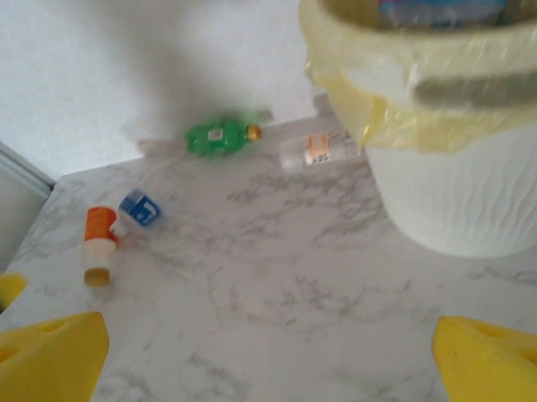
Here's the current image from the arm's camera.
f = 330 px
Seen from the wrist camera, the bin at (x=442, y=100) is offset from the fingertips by 106 millimetres to the right.
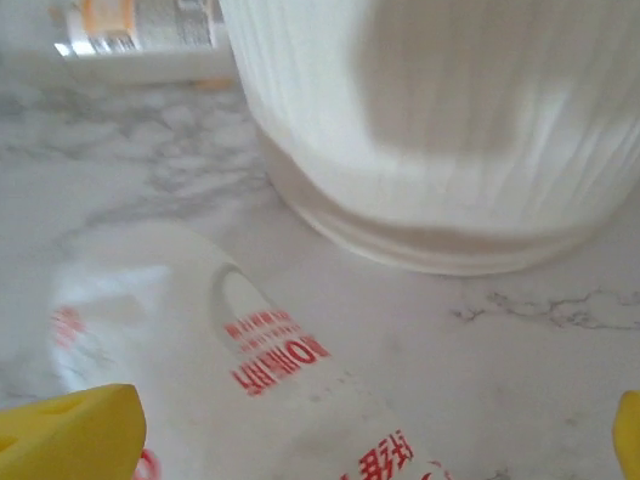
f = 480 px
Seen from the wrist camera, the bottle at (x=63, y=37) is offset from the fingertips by 191 millimetres to the left.
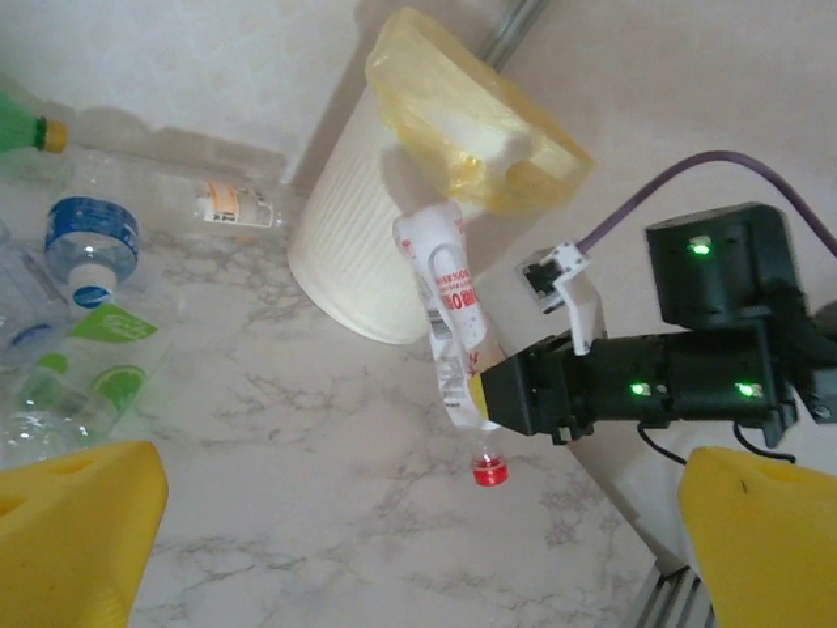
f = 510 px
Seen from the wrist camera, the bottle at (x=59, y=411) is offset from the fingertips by 211 millimetres to the left.
